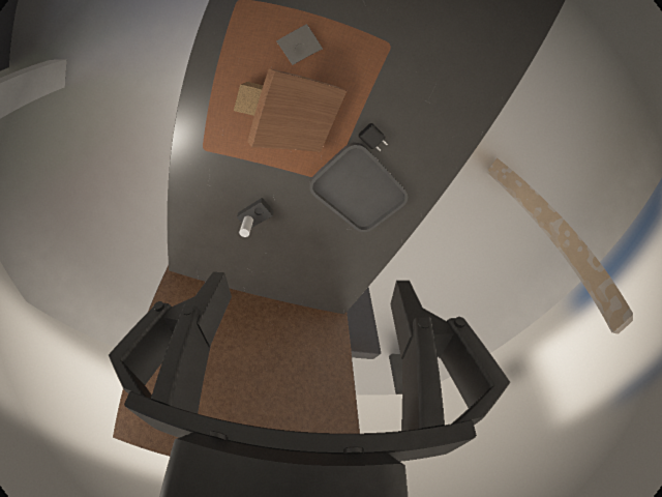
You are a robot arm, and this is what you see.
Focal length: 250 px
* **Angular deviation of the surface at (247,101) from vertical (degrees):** 90 degrees
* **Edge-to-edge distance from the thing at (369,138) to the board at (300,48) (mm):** 178 mm
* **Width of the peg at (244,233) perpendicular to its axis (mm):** 23 mm
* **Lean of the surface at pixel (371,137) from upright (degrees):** 89 degrees
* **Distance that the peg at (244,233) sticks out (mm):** 50 mm
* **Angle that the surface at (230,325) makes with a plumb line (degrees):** 0 degrees
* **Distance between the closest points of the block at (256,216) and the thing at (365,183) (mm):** 109 mm
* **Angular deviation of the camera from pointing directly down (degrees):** 43 degrees
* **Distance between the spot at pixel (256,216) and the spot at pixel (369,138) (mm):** 316 mm
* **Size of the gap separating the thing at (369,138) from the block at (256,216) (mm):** 260 mm
